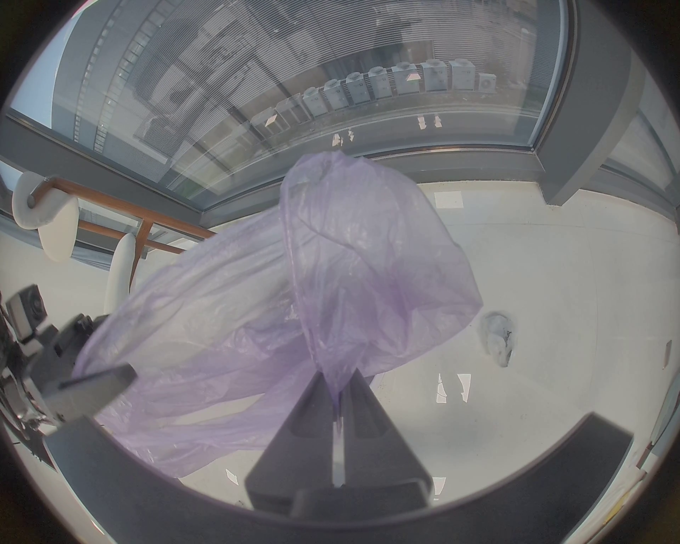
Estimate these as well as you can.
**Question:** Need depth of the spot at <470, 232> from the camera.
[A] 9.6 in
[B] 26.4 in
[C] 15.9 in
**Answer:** C

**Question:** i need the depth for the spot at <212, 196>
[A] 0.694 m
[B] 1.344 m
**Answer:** A

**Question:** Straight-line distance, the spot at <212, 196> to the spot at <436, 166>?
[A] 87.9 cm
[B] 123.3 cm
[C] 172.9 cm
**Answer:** A

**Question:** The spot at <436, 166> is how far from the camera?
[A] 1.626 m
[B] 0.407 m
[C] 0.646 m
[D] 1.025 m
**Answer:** B

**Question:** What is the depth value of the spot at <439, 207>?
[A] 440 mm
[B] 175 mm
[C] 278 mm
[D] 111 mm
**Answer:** A

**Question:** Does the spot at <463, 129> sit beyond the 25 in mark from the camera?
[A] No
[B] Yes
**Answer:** A

